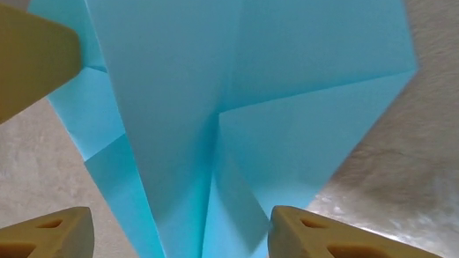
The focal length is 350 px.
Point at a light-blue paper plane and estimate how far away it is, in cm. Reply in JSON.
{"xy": [235, 13], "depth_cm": 11.1}
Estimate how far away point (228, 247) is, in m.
0.115
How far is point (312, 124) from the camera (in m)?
0.107
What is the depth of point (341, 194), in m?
0.108
